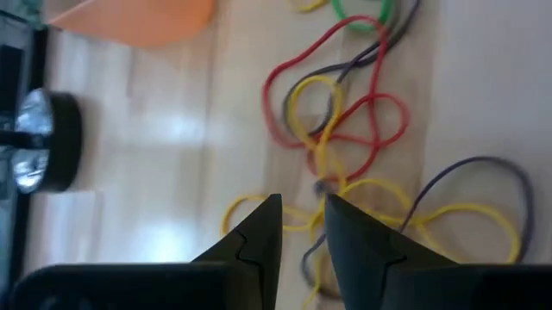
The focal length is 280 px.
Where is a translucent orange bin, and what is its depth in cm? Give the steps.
Position in the image: (139, 22)
Edge pixels: (47, 23), (206, 23)
Size in pixels = 206 − 47 = 159 px
Real size ≈ 11.4 cm
Depth = focal length × real size ÷ size in pixels = 280 × 11.4 ÷ 159 = 20.1 cm
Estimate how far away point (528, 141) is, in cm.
10.4
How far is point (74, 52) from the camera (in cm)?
34.3
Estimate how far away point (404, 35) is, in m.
0.130
